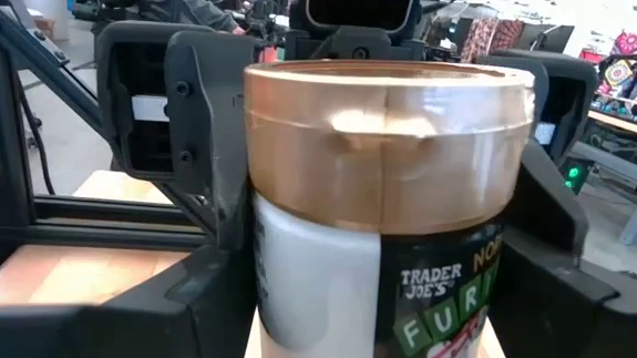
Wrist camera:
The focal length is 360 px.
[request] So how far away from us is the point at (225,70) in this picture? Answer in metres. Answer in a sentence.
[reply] From where the picture was taken, the point at (225,70) is about 0.115m away.
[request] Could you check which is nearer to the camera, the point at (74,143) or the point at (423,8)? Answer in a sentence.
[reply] In the comparison between the point at (74,143) and the point at (423,8), the closer to the camera is the point at (423,8).
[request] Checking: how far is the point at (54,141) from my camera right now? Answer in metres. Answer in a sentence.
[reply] By my estimate, the point at (54,141) is 2.312m from the camera.
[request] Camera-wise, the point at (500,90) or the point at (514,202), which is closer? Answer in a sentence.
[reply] Of the point at (500,90) and the point at (514,202), the one in front from the camera's view is the point at (500,90).
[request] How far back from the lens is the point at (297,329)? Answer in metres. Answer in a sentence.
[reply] From where the picture was taken, the point at (297,329) is about 0.078m away.
